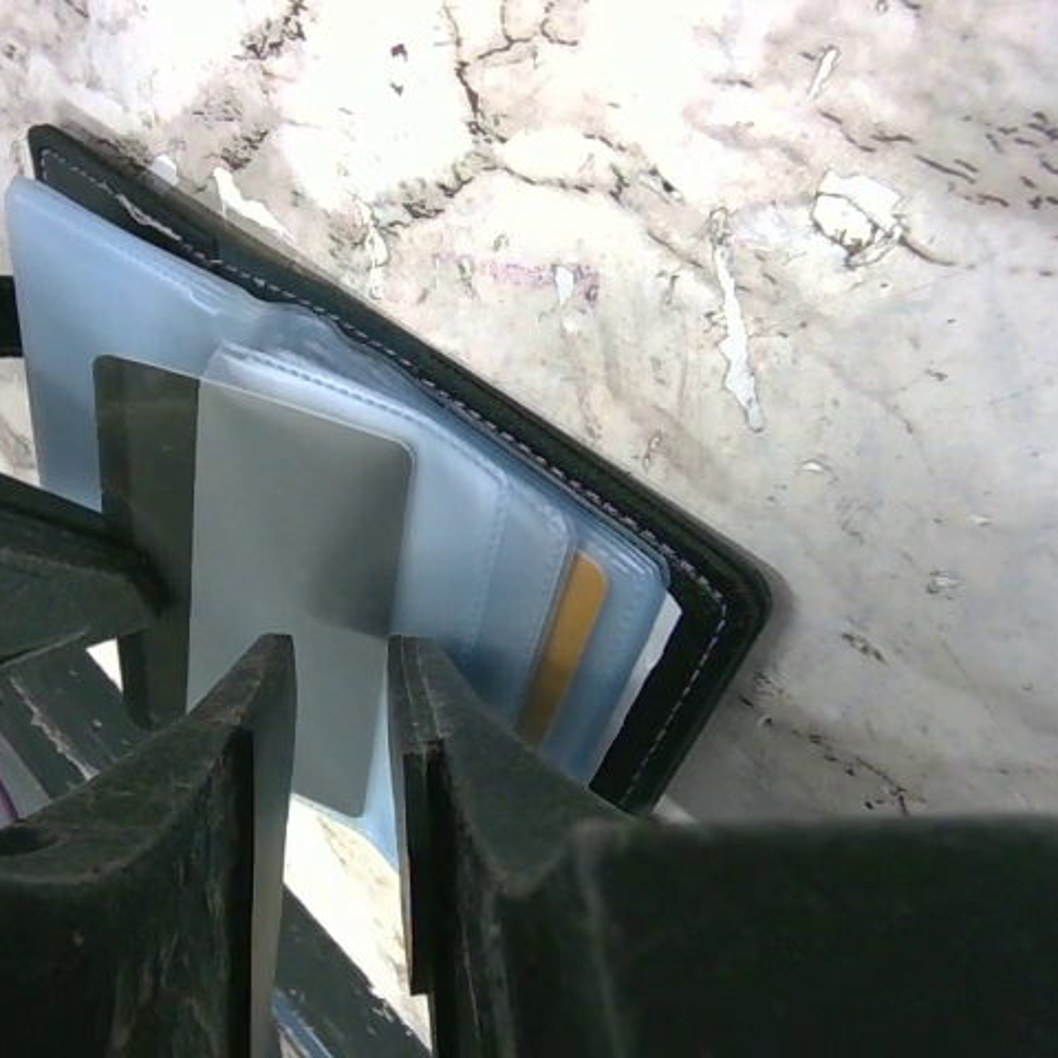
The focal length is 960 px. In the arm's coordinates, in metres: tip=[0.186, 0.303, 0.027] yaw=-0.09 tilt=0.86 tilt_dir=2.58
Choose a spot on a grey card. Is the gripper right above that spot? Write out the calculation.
Grey card: at (303, 479)
Going straight down, the gripper lands at: (371, 638)
Gap right in the image ≈ -0.012 m
Gap up in the image ≈ 0.025 m
Image right, in the arm's axes = (cos(yaw), sin(yaw)) = (cos(-0.09), sin(-0.09)) = (0.996, -0.090)
Image up, in the arm's axes = (-sin(yaw), cos(yaw)) = (0.090, 0.996)
Move = gap right * image right + gap up * image up = -0.012 * (0.996, -0.090) + 0.025 * (0.090, 0.996) = (-0.010, 0.026) m
Target = tip + move = (0.186, 0.303) + (-0.010, 0.026) = (0.176, 0.329) m
Length of the move = sqrt((-0.010)^2 + 0.026^2) = 0.028 m
Lined up (within 0.02 m)? 0.028 >= 0.02, so no
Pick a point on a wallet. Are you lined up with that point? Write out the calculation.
Wallet: at (594, 607)
Going straight down, the gripper lands at: (371, 638)
Gap right in the image ≈ 0.036 m
Gap up in the image ≈ 0.021 m
Image right, in the arm's axes = (cos(yaw), sin(yaw)) = (cos(-0.09), sin(-0.09)) = (0.996, -0.090)
Image up, in the arm's axes = (-sin(yaw), cos(yaw)) = (0.090, 0.996)
Move = gap right * image right + gap up * image up = 0.036 * (0.996, -0.090) + 0.021 * (0.090, 0.996) = (0.038, 0.018) m
Target = tip + move = (0.186, 0.303) + (0.038, 0.018) = (0.224, 0.321) m
Length of the move = sqrt(0.038^2 + 0.018^2) = 0.042 m
Lined up (within 0.02 m)? 0.042 >= 0.02, so no
